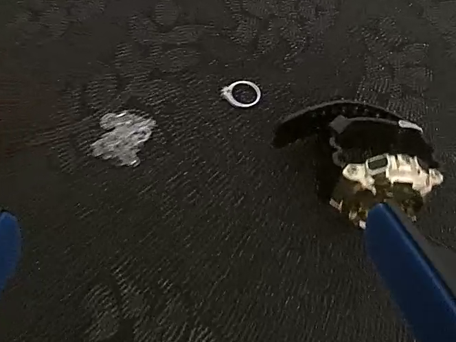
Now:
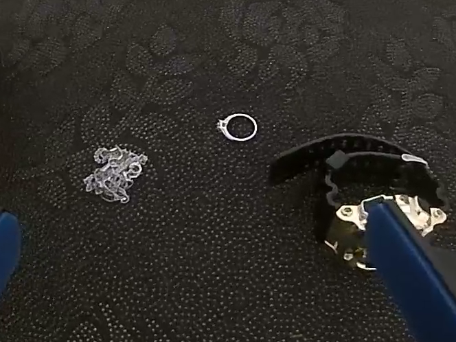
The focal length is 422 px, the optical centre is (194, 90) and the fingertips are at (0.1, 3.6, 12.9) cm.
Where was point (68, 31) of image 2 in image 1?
[69, 2]
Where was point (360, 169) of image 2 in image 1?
[362, 132]
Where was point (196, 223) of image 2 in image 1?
[204, 185]
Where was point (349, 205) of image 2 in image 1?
[354, 164]
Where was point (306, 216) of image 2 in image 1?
[310, 178]
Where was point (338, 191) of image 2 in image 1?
[342, 152]
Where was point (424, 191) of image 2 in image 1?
[421, 153]
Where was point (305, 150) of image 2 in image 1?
[308, 114]
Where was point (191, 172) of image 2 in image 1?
[198, 136]
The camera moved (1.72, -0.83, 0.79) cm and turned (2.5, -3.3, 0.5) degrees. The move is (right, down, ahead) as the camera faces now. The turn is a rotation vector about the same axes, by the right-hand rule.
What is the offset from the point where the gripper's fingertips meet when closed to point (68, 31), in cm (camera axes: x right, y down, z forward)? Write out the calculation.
In image 1: (69, 2)
Lens distortion: small
Without the rotation = (69, 2) rotated by (-2.5, 3.3, -0.5) degrees = (95, 23)
Disparity in x = 95 - 68 = 27 px
Pixels from centre = 95 - 194 = -99 px
Depth = (focal length × move right - pixels from centre × move ahead) / disparity = (422 × 1.72 - (-99) × 0.79) / 27 = (725.84 - (-78.21)) / 27 = 804.05 / 27 = 29.8 cm
Right of the camera ≈ -9.3 cm
Down from the camera ≈ -4.3 cm
Offset = (right, down, depth) - fingertips = (-9.3, -4.3, 29.8) - (0.1, 3.6, 12.9) = (-9.4, -7.9, 16.9) cm
Between the fingers? no
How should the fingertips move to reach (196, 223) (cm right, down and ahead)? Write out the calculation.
In image 1: (204, 185)
Lens distortion: small
Without the rotation = (204, 185) rotated by (-2.5, 3.3, -0.5) degrees = (230, 205)
Disparity in x = 230 - 196 = 34 px
Pixels from centre = 230 - 194 = 36 px
Depth = (focal length × move right - pixels from centre × move ahead) / disparity = (422 × 1.72 - 36 × 0.79) / 34 = (725.84 - 28.44) / 34 = 697.4 / 34 = 20.5 cm
Right of the camera ≈ 0.1 cm
Down from the camera ≈ 6.7 cm
Offset = (right, down, depth) - fingertips = (0.1, 6.7, 20.5) - (0.1, 3.6, 12.9) = (0.0, 3.1, 7.6) cm
Between the fingers? no
